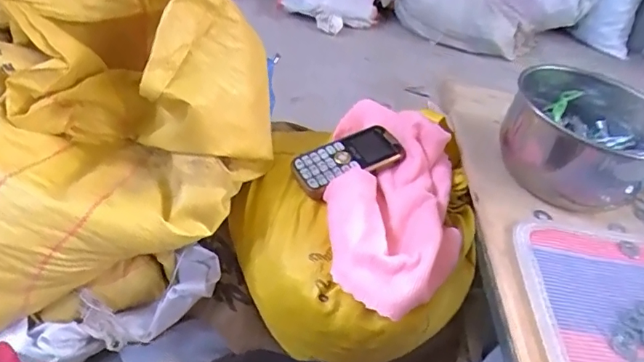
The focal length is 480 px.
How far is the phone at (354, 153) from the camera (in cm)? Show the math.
Opposite edges: (298, 182), (394, 136)
True size parallel to the image plane ≈ 12.1 cm
Size in the image = sqrt((394 - 298)^2 + (182 - 136)^2) = 106 px
Distance = focal length * true size / size in the image = 480 * 12.1 / 106 = 54.8 cm
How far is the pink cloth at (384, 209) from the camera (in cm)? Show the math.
Opposite edges: (375, 101), (395, 320)
True size parallel to the image plane ≈ 23.7 cm
Size in the image = sqrt((395 - 375)^2 + (320 - 101)^2) = 220 px
Distance = focal length * true size / size in the image = 480 * 23.7 / 220 = 51.7 cm
